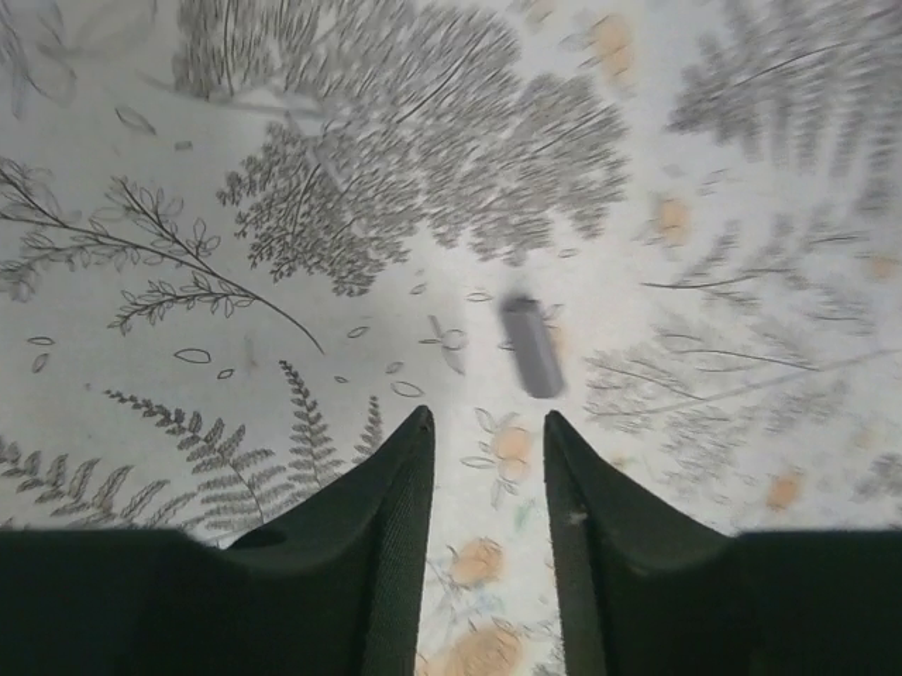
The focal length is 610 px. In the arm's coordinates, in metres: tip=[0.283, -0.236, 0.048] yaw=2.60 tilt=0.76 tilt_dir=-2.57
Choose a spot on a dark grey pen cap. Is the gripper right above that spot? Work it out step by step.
Dark grey pen cap: at (540, 373)
Going straight down, the gripper lands at: (440, 378)
Offset right in the image ≈ 0.033 m
Offset up in the image ≈ -0.001 m
Image right, in the arm's axes = (cos(yaw), sin(yaw)) = (cos(2.60), sin(2.60)) = (-0.857, 0.516)
Image up, in the arm's axes = (-sin(yaw), cos(yaw)) = (-0.516, -0.857)
Move = offset right × image right + offset up × image up = 0.033 × (-0.857, 0.516) + (-0.001) × (-0.516, -0.857) = (-0.028, 0.018) m
Goal = tip + move = (0.283, -0.236) + (-0.028, 0.018) = (0.255, -0.218) m
Distance to move = √((-0.028)² + 0.018²) = 0.033 m
Lined up (within 0.02 m)? 0.033 ≥ 0.02, so no
